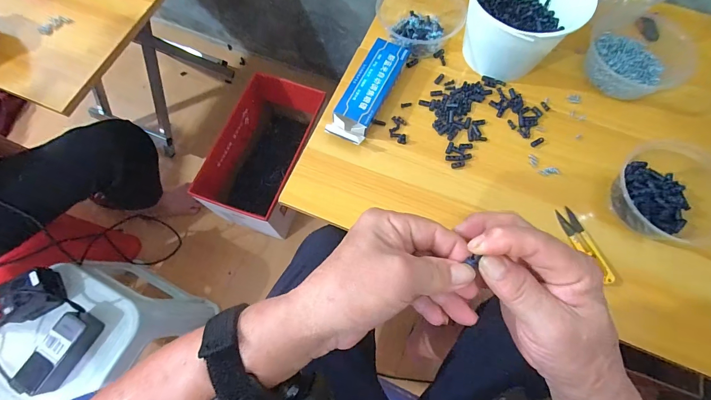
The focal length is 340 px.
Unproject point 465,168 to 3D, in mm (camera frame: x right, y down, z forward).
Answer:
(157, -45, 478)

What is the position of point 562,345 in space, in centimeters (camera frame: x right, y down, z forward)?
(12.3, 8.7, 20.0)

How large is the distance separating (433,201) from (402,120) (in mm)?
134

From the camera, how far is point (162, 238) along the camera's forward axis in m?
0.959

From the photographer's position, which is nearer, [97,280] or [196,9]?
[97,280]

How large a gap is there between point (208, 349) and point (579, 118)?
559 mm

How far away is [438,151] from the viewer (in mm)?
488

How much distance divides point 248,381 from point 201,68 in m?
1.265

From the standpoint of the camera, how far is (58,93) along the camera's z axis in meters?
0.543

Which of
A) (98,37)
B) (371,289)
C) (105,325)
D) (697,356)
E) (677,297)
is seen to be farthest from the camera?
(105,325)

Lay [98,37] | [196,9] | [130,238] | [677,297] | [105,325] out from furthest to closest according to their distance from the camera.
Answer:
[196,9] → [130,238] → [105,325] → [98,37] → [677,297]

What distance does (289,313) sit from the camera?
0.205 metres

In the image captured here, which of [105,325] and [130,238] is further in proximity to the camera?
[130,238]

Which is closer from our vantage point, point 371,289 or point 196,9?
point 371,289

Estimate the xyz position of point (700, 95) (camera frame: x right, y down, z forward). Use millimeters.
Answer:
(539, -164, 523)

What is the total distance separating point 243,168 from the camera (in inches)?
38.17

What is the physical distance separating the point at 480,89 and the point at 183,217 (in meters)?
0.863

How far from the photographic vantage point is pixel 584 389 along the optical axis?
0.210 metres

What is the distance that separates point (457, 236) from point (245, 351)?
0.509ft

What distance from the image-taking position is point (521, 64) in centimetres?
50.9

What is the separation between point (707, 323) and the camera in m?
0.426

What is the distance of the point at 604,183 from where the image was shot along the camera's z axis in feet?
1.513

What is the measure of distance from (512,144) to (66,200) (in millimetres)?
804
